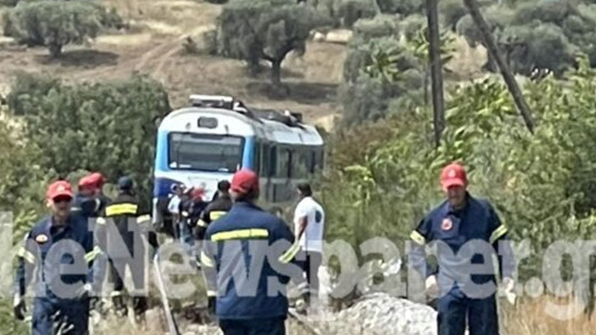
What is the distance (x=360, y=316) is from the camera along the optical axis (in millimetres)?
22088

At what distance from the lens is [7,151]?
37.3 meters

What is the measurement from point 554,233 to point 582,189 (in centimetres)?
96

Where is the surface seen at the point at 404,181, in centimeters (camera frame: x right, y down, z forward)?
(210, 28, 3366)

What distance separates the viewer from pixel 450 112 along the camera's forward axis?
133 ft

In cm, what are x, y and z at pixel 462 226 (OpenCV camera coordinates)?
(131, 47, 1359)

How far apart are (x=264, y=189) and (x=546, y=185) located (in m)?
14.3

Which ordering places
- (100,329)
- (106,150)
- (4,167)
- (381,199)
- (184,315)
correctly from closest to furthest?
(100,329) < (184,315) < (381,199) < (4,167) < (106,150)

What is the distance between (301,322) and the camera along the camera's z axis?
20339 mm

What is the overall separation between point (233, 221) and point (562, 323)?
23.5 feet

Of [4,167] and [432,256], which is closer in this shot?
[432,256]

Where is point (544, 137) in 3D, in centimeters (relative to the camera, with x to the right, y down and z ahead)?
(348, -42, 2424)

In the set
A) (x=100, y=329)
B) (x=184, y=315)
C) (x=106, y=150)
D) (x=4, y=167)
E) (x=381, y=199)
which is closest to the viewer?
(x=100, y=329)

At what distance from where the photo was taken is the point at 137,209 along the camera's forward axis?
21821 millimetres

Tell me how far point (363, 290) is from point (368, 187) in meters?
9.08

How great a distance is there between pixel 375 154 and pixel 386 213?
49.6 feet

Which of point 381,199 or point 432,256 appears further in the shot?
point 381,199

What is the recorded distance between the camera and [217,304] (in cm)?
1243

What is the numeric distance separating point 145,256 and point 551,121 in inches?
245

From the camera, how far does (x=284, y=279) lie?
41.3 ft

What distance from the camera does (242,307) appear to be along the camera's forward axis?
12246mm

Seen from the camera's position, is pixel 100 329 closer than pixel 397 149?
Yes

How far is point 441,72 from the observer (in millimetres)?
35240
